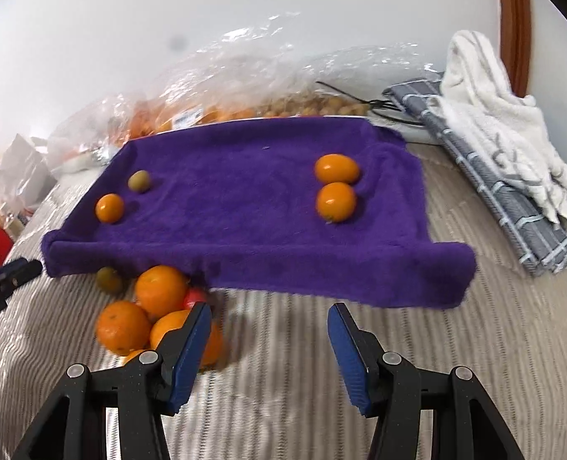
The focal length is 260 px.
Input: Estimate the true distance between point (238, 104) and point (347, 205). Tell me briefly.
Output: Just about 25.8 cm.
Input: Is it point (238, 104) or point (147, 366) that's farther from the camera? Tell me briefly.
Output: Probably point (238, 104).
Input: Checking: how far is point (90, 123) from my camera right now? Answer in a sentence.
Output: I'd say 34.9 cm.
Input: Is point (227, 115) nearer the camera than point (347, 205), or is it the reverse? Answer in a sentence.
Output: Point (347, 205) is in front.
